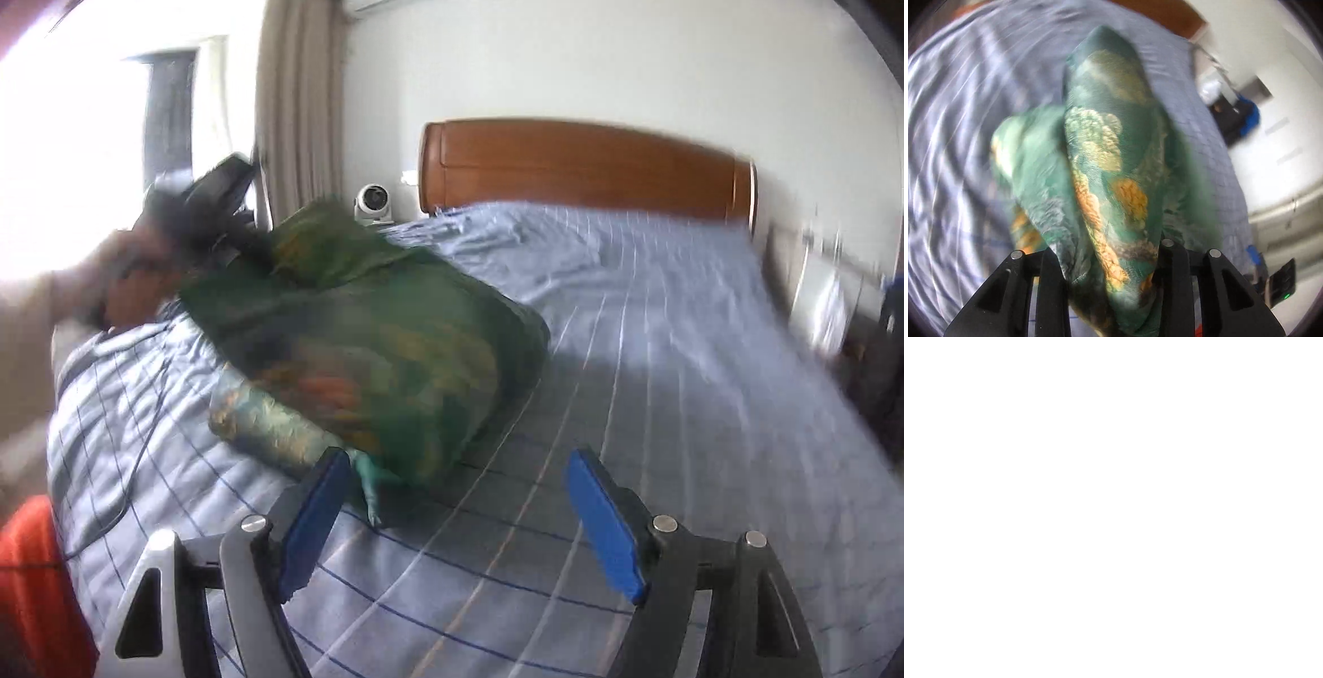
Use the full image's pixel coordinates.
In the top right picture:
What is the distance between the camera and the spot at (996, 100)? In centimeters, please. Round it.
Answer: 19
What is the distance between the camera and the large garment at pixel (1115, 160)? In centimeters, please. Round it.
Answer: 7
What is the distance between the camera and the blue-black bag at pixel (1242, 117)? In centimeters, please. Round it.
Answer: 124
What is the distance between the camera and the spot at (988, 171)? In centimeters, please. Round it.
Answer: 16
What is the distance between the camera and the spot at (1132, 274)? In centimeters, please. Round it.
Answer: 6
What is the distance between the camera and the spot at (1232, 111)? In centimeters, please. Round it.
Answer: 130
